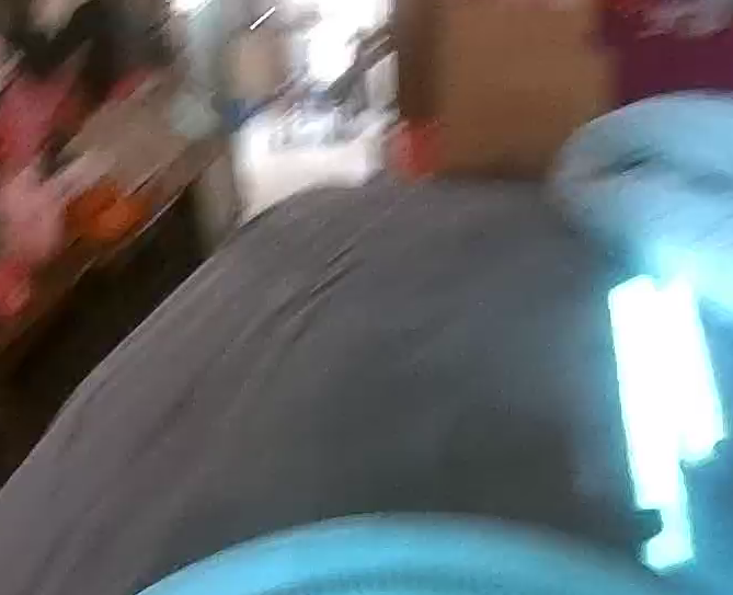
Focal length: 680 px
**Question:** What is the distance between the camera and the spot at pixel 454,576? [cm]
**Answer:** Approximately 30.9 cm.

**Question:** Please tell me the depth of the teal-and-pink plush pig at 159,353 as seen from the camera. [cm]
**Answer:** I'd need a view that shows the teal-and-pink plush pig, and this one doesn't.

**Question:** Distance of the spot at pixel 297,517 relative to the grey sheet at 322,363? [cm]
**Answer:** Close to 23.3 cm.

